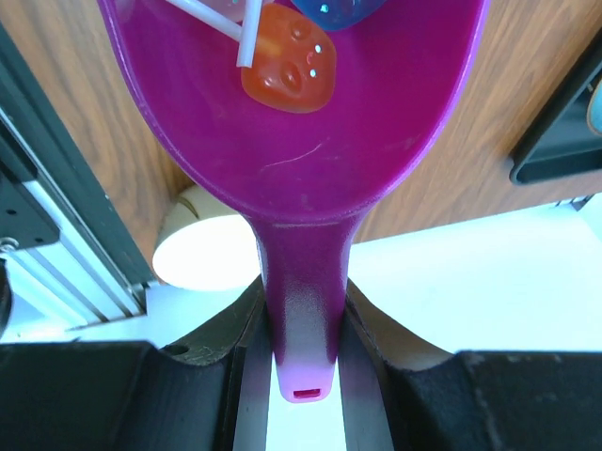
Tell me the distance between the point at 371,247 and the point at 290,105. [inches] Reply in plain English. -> Straight-line distance, the point at 371,247 to the point at 290,105: 19.8 in.
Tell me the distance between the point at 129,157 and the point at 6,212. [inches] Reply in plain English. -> Straight-line distance, the point at 129,157 to the point at 6,212: 4.1 in.
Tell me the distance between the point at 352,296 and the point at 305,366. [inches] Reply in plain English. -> Straight-line distance, the point at 352,296 to the point at 305,366: 1.1 in.
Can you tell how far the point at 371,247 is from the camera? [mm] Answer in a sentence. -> The point at 371,247 has a depth from the camera of 574 mm.
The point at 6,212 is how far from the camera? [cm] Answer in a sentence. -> The point at 6,212 has a depth from the camera of 28.0 cm.
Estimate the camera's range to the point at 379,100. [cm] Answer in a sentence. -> From where the picture was taken, the point at 379,100 is about 8.1 cm away.
